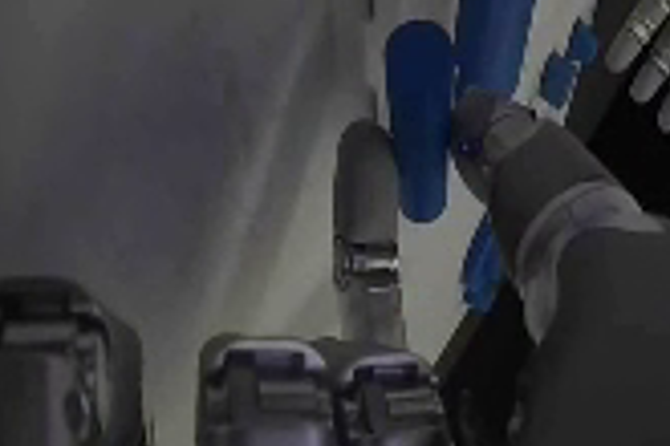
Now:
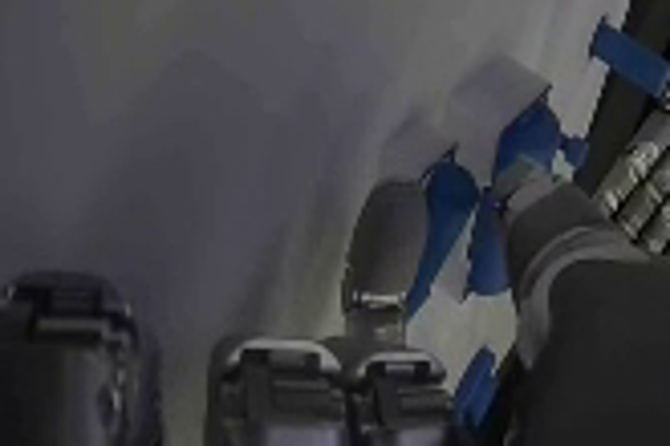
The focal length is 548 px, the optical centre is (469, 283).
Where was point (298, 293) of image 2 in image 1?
[238, 94]
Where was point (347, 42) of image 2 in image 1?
out of view
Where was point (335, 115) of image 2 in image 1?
out of view
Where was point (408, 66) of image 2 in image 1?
out of view
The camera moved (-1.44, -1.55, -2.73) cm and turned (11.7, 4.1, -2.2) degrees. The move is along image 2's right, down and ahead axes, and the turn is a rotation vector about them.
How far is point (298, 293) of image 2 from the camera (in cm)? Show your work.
In image 1: (238, 94)
Lens distortion: too large to triangulate
Depth ≈ 14.6 cm
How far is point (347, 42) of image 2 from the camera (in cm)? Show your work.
In image 1: out of view, so can't triangulate
Depth ≈ 12.1 cm
